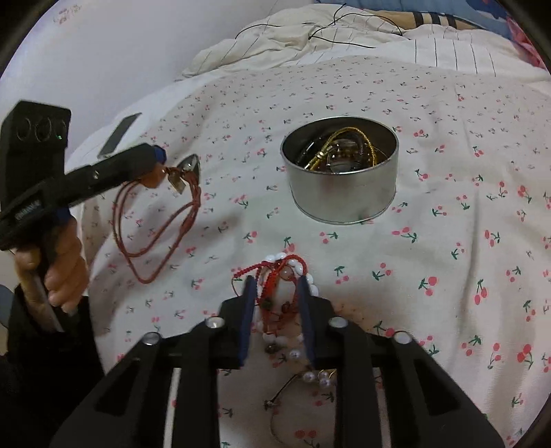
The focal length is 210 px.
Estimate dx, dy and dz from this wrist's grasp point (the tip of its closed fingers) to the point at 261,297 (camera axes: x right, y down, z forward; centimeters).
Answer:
(-1.3, 1.3, 2.2)

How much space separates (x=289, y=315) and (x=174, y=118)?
0.45 meters

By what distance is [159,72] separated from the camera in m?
0.53

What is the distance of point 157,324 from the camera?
15.2 cm

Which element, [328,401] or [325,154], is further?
[325,154]

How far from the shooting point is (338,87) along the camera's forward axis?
0.972 ft

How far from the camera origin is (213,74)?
513 mm

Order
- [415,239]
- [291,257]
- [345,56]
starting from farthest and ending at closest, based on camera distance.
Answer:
1. [345,56]
2. [291,257]
3. [415,239]

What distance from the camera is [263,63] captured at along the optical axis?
550 mm

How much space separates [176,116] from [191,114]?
0.04 metres

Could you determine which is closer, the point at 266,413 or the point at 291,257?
the point at 266,413

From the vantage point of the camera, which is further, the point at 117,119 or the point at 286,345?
the point at 117,119

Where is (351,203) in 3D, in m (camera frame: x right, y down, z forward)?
(0.053, -0.020, 0.143)

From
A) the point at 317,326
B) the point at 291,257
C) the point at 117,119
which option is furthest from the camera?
the point at 117,119

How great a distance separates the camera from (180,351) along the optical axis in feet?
0.20

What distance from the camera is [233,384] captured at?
0.11m

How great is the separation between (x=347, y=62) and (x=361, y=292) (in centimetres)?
50.9

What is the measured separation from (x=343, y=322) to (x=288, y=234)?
0.10m

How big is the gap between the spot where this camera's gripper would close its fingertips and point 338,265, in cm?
4.7

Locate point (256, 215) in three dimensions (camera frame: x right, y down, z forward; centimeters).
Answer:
(-2.0, -1.5, 20.3)

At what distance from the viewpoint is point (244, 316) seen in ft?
0.27

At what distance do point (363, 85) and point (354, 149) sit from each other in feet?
0.74

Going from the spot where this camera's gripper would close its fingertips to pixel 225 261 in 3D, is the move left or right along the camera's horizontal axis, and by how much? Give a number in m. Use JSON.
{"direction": "left", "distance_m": 0.048}

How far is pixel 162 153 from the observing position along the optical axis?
12.1cm

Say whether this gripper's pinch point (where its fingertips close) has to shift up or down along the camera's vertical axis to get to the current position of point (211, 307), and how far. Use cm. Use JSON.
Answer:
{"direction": "down", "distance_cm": 2.3}

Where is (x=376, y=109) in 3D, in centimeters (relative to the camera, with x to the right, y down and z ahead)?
(13.7, -16.8, 23.2)
